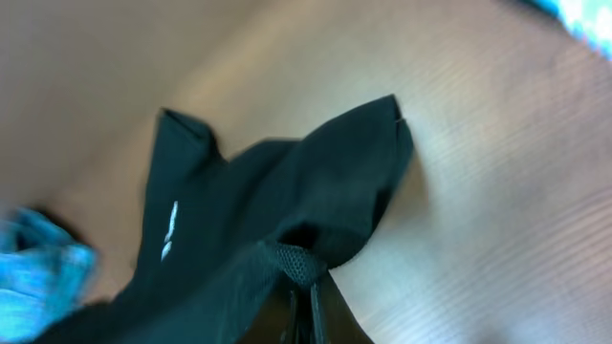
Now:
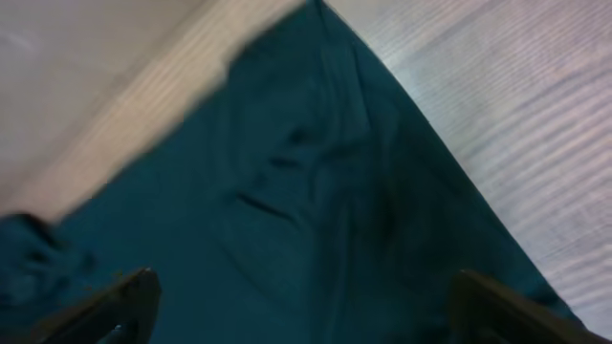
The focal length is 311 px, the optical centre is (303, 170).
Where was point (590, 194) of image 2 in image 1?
[451, 93]
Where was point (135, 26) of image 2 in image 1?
[209, 18]
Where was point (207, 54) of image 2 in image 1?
[247, 36]
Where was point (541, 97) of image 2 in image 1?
[425, 44]
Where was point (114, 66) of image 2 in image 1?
[194, 42]
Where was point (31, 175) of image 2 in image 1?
[135, 114]
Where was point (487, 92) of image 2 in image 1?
[398, 44]
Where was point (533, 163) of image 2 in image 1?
[422, 79]
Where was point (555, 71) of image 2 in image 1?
[431, 30]
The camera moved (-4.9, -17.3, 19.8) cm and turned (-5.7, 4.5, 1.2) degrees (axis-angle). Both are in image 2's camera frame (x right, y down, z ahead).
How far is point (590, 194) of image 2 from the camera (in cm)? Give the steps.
Match in image 1: (451, 93)
Lens distortion: small
Corrected for the turn = (451, 93) rotated by (5.7, -4.5, -1.2) degrees = (424, 60)
Disparity in x = 424 - 590 = -166 px
Pixels from centre = 424 - 303 = 121 px
Depth = (focal length · move right - pixels from centre · move ahead) / disparity = (311 · (-4.9) - 121 · 19.8) / (-166) = (-1523.9 - 2395.8) / (-166) = -3919.7 / (-166) = 23.6 cm
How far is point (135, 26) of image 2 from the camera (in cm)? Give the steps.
Match in image 1: (209, 18)
Lens distortion: small
Corrected for the turn = (209, 18) rotated by (5.7, -4.5, -1.2) degrees = (171, -25)
Disparity in y = -25 - 26 = -51 px
Pixels from centre = -25 - 170 = -195 px
Depth = (focal length · move down - pixels from centre · move ahead) / disparity = (311 · (-17.3) - (-195) · 19.8) / (-51) = (-5380.3 - (-3861)) / (-51) = -1519.3 / (-51) = 29.8 cm
